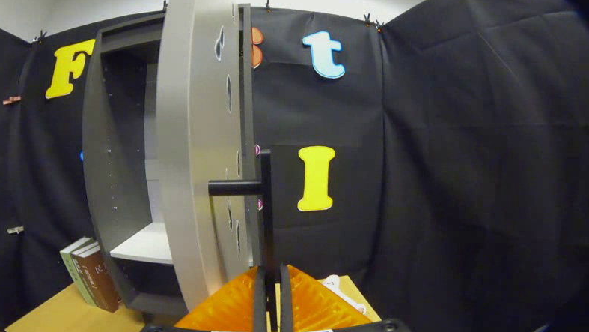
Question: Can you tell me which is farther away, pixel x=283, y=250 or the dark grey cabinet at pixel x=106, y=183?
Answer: Pixel x=283, y=250.

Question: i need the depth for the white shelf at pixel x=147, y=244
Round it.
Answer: 53 cm.

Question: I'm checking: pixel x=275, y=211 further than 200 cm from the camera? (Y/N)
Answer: N.

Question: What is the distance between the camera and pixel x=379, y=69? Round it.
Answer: 116 cm.

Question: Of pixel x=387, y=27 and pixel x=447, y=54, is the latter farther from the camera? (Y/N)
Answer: N.

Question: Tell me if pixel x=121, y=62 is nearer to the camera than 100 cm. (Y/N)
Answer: Y.

